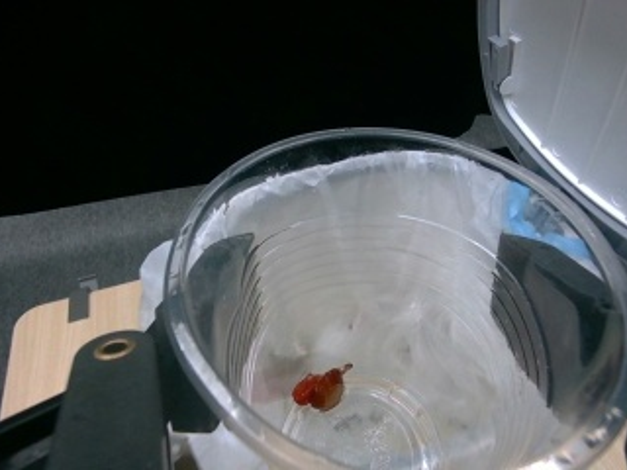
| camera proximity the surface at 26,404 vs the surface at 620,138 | The surface at 620,138. |
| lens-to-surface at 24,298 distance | 1.244m. |
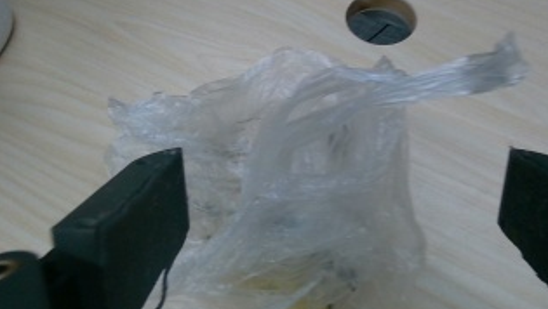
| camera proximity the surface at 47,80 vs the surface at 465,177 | The surface at 465,177. |
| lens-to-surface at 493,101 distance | 0.220m. |
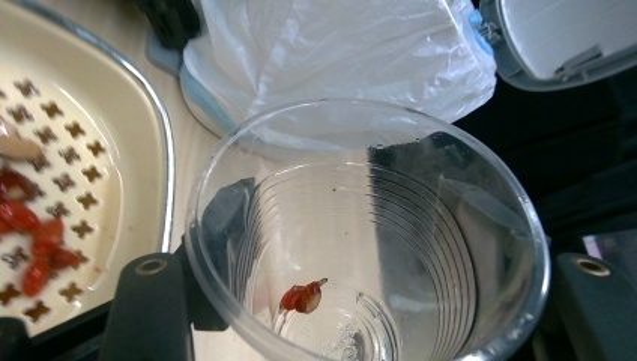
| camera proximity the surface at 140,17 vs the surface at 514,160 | The surface at 140,17. |
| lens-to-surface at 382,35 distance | 0.204m. |
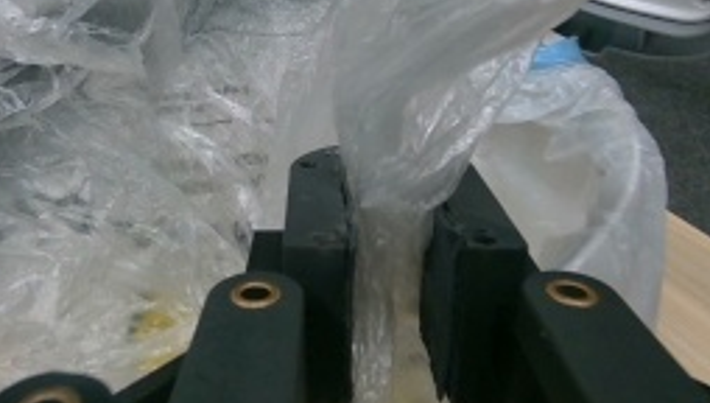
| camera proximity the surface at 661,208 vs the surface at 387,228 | The surface at 387,228. |
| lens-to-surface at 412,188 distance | 0.088m. |
